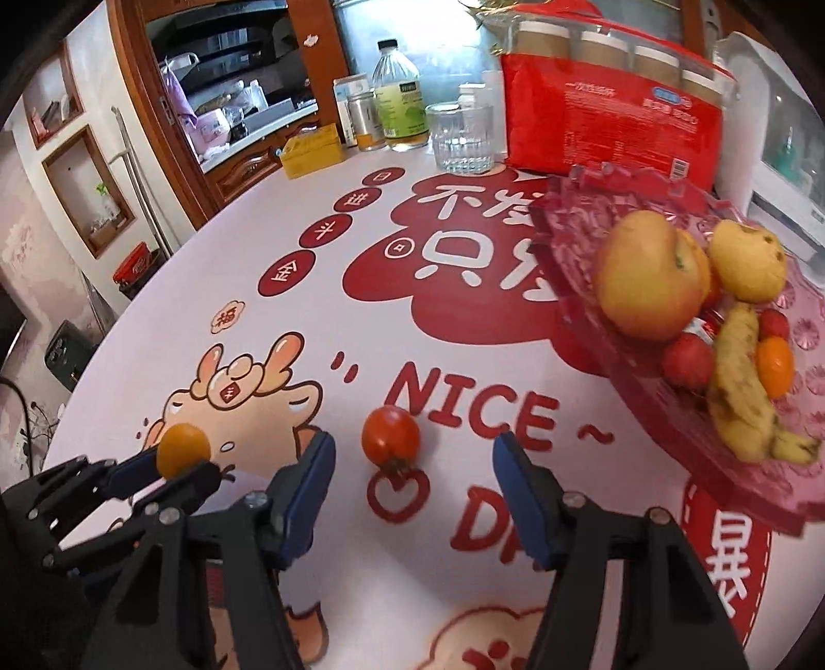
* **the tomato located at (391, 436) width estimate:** 3 centimeters
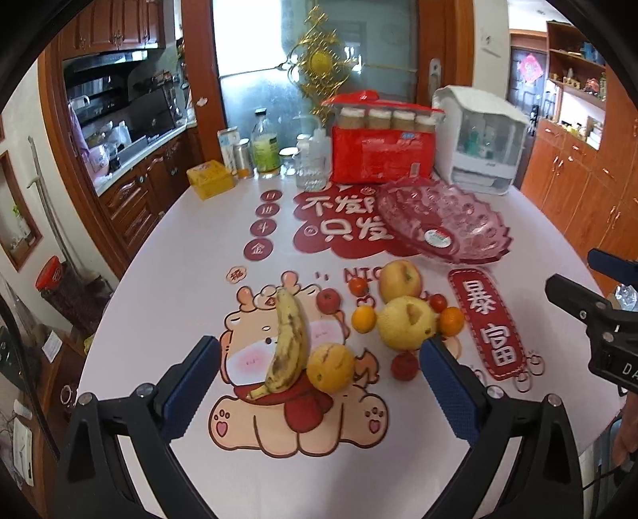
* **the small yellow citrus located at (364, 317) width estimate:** 4 centimeters
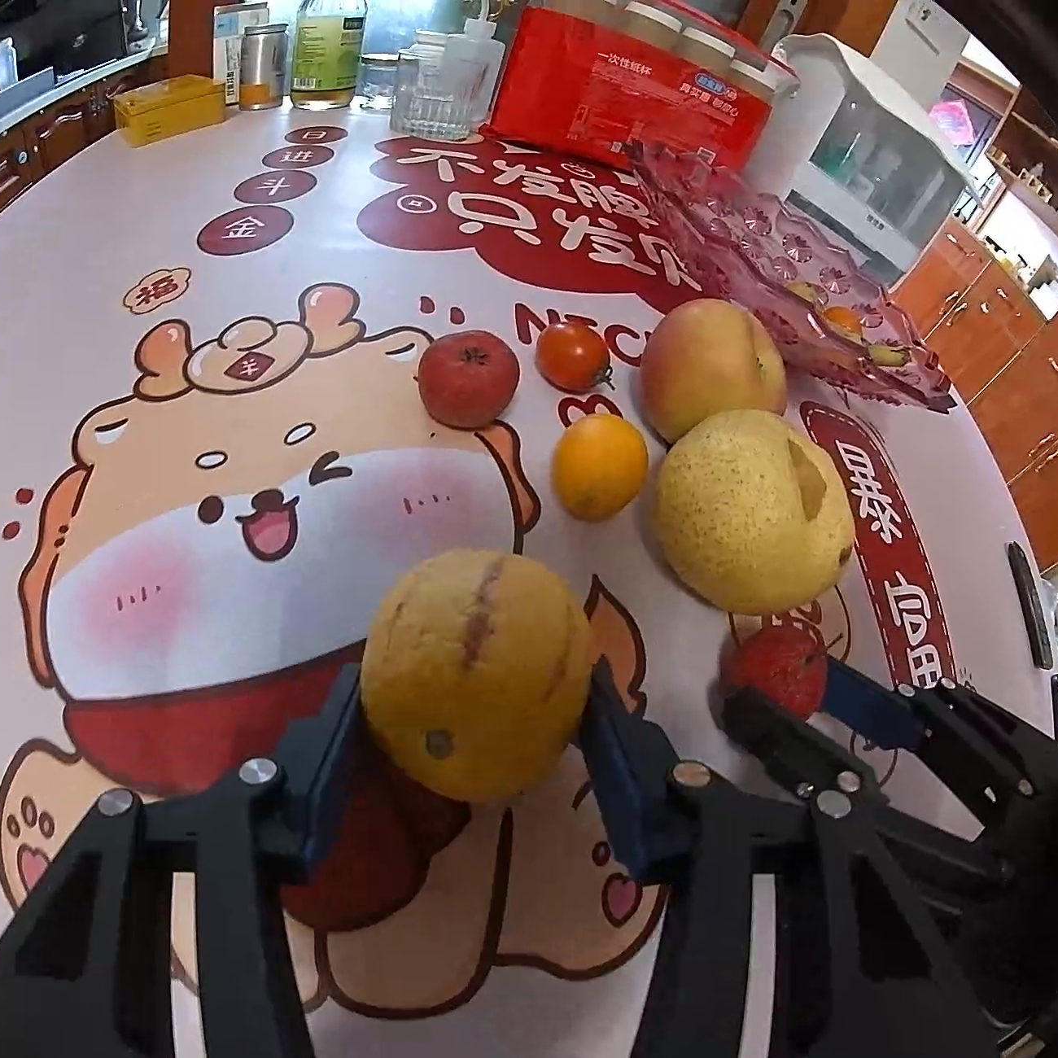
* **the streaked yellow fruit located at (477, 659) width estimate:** 4 centimeters
